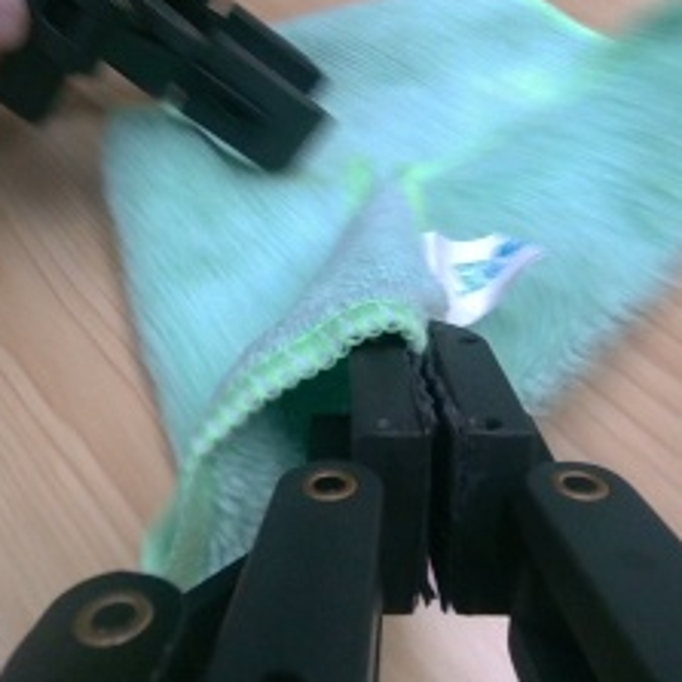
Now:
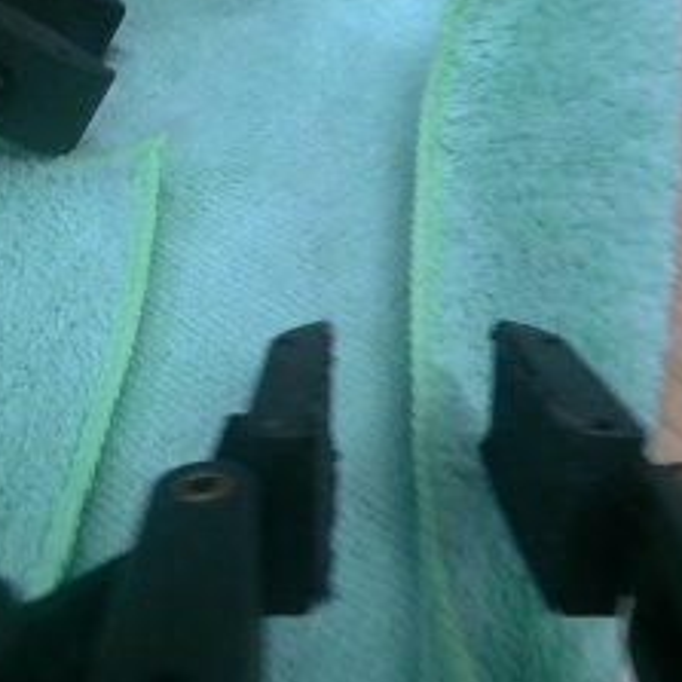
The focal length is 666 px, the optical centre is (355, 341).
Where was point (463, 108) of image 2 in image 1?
[604, 167]
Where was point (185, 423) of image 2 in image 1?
hidden
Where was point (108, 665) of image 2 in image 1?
on the gripper
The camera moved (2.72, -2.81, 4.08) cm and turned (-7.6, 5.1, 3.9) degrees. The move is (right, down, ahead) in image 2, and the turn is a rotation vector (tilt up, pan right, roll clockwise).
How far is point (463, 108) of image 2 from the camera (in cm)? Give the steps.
Match in image 1: (604, 167)
Lens distortion: small
Corrected for the turn = (604, 167) rotated by (7.6, -5.1, -3.9) degrees = (533, 60)
Parallax in x = 533 − 463 = 70 px
Pixels from centre = 533 − 355 = 178 px
Depth = (focal length × move right − pixels from centre × move ahead) / parallax = (666 × 2.72 − 178 × 4.08) / 70 = (1811.52 − 726.24) / 70 = 1085.28 / 70 = 15.5 cm
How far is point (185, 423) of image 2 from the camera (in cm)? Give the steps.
Match in image 1: hidden, so can't triangulate
Estimated depth ≈ 10.9 cm
